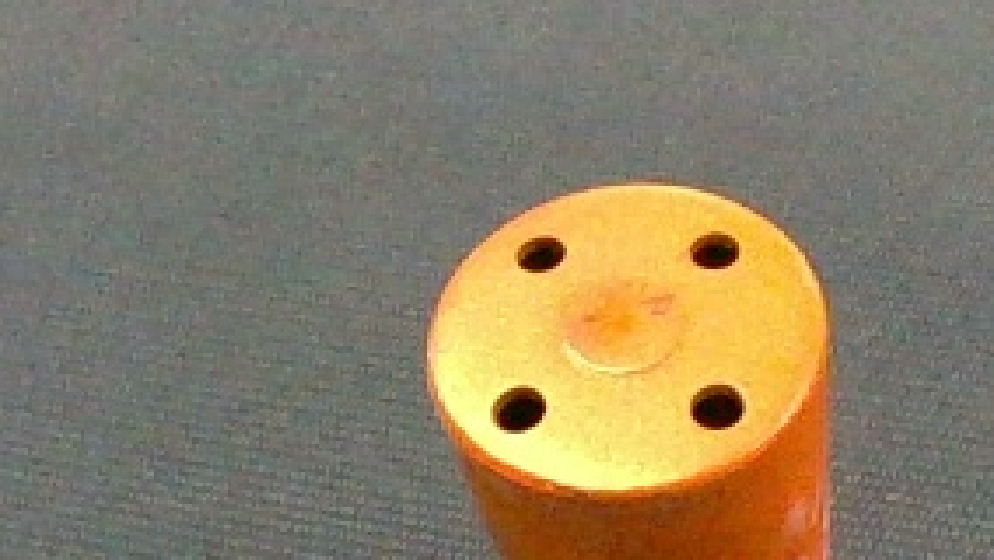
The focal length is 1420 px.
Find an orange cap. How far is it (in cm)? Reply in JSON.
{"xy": [638, 467], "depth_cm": 15.1}
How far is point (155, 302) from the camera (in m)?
0.285
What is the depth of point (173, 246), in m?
0.294
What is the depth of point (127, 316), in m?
0.282
